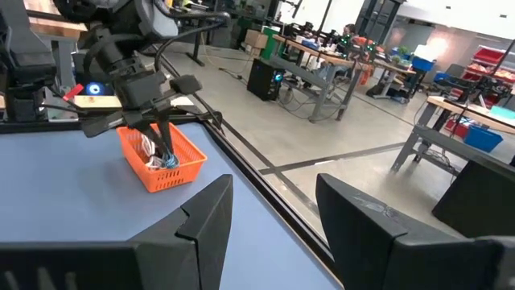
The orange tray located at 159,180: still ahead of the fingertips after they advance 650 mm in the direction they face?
no

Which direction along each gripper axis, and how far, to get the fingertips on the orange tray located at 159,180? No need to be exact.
0.17 m left / 0.16 m down / 0.29 m forward.

